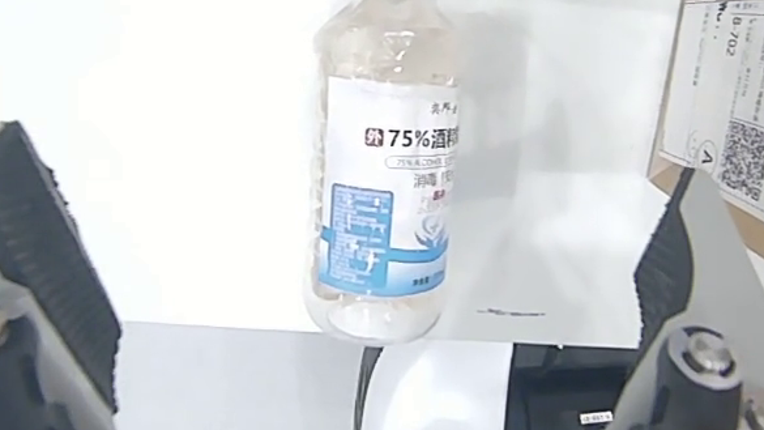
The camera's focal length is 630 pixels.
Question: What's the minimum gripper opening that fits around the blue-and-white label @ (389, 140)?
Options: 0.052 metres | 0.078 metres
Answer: 0.052 metres

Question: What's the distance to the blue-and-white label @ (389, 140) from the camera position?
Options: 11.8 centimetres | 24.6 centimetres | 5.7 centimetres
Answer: 24.6 centimetres

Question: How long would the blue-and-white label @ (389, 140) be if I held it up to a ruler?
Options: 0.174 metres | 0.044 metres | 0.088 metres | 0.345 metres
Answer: 0.088 metres

